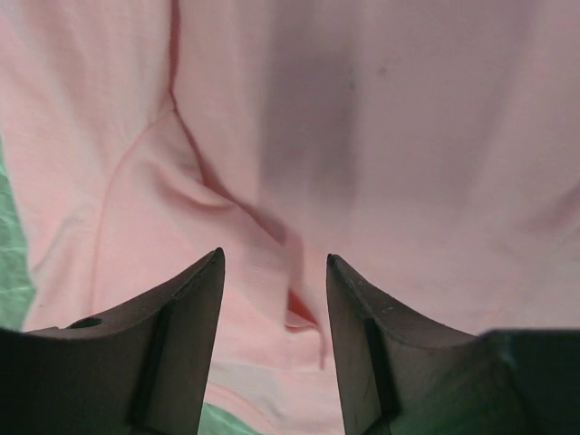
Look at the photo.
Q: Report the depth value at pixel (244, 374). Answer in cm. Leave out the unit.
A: 25.5
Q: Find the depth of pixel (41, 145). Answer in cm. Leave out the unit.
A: 20.5
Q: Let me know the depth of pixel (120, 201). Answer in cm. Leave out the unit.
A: 21.0
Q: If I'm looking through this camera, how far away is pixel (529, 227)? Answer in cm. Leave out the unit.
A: 16.7
